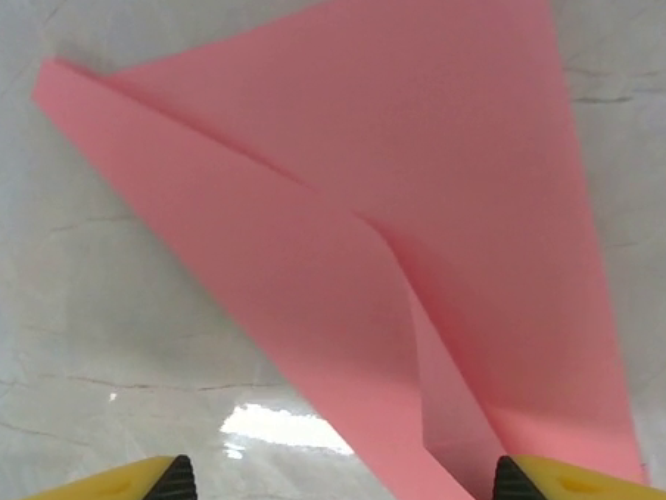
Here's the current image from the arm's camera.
For this image, determine the depth of point column 548, row 123. [centimetres] Round it. Don't use digits.
Ten centimetres
What's the distance from my viewpoint to point column 512, row 398, in centimetres? Round it. Don't use digits.
Eleven centimetres
Please tell me the depth of point column 604, row 363 as seen from the camera. [centimetres] Round it. Don't use digits.
Eleven centimetres
dist point column 261, row 177 to point column 512, row 398, in centimetres? Round it. Don't use digits.
Six centimetres
